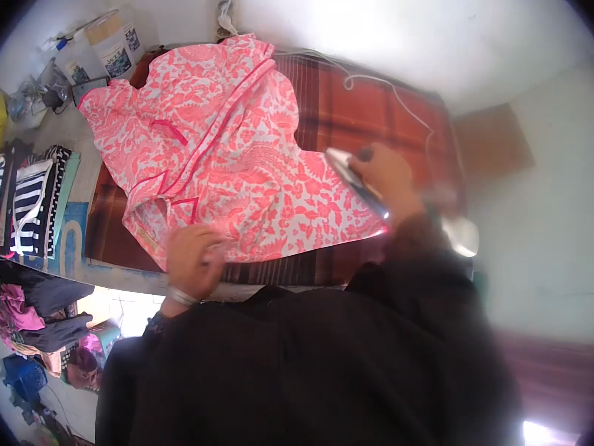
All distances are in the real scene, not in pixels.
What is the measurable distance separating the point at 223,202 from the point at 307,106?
1.005 ft

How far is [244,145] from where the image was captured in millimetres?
415

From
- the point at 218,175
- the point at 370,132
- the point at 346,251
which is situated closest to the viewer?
the point at 218,175

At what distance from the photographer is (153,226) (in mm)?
381

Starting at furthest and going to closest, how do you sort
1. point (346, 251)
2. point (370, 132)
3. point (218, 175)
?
point (370, 132)
point (346, 251)
point (218, 175)

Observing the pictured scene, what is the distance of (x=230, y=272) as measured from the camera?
413 millimetres

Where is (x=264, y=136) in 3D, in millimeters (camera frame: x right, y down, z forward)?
(-65, -170, 422)

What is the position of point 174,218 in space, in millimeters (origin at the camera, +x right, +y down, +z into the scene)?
(-216, -11, 360)

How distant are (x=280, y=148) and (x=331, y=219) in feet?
0.603

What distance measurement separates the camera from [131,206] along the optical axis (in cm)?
34.5

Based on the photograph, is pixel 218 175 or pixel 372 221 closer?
pixel 218 175

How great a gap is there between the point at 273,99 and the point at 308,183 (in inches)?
7.65

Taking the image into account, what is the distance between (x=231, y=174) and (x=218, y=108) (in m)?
0.143

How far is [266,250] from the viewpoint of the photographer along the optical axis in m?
0.429

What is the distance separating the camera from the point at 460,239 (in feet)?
1.586

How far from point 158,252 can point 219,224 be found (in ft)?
0.448

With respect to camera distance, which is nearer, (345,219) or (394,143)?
(345,219)

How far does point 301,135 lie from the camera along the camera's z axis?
49.2 cm

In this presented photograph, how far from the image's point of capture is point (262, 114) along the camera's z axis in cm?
41.0

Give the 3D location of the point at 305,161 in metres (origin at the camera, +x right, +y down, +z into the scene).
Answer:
(0.018, -0.132, 0.481)

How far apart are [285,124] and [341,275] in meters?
0.331

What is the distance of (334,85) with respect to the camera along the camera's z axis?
53.0cm
